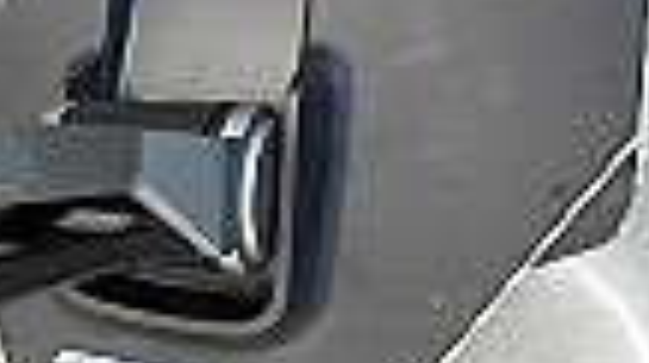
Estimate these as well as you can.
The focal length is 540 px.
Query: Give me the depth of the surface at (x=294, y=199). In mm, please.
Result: Approximately 376 mm.
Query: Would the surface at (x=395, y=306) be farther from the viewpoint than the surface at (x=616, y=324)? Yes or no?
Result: No.
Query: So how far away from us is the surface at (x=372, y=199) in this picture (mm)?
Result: Approximately 392 mm.
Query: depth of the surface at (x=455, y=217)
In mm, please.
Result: Approximately 381 mm.
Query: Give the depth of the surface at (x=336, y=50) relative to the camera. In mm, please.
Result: Approximately 412 mm.
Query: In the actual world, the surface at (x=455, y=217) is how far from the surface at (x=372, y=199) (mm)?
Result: Approximately 58 mm.
